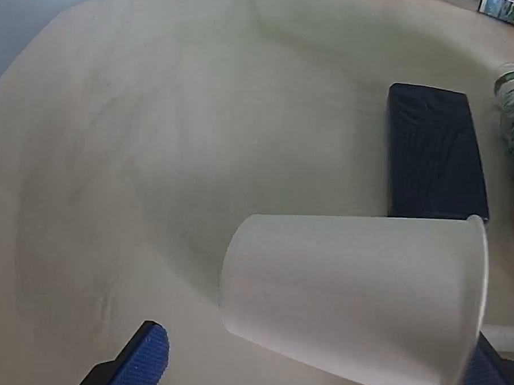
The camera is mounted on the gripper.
Query: In the picture, is the dark blue case at (432, 152) further left or further right than the white paper cup at (353, 305)?
Result: right
Query: Check this for me: is the white paper cup at (353, 305) narrower than 90 mm? True or false?
Result: True
Query: The direction from the white paper cup at (353, 305) to the dark blue case at (432, 152) in the image: down or up?
Result: up
Query: If someone dragged the white paper cup at (353, 305) to the dark blue case at (432, 152), would that drag bring the object closer to the camera or farther from it?
Result: farther
